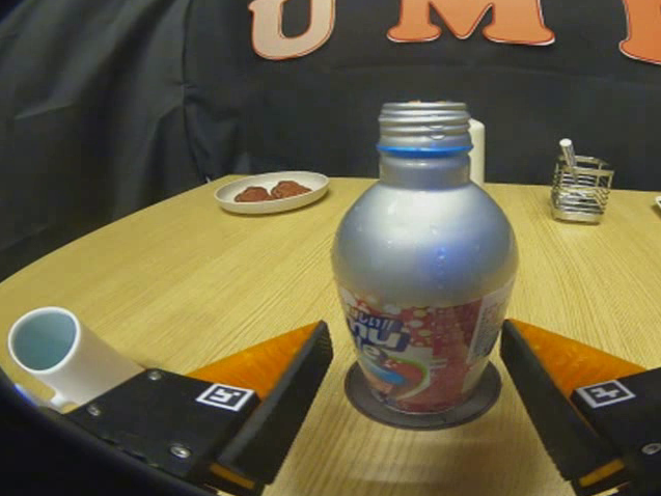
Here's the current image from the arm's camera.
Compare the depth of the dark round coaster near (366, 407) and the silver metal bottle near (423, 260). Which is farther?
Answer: The dark round coaster.
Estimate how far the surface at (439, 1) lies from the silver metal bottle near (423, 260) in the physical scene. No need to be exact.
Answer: 31 inches.
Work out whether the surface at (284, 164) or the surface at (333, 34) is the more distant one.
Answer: The surface at (284, 164).
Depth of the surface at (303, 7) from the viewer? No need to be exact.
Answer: 23 inches.
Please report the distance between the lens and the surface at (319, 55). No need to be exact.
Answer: 26 inches.
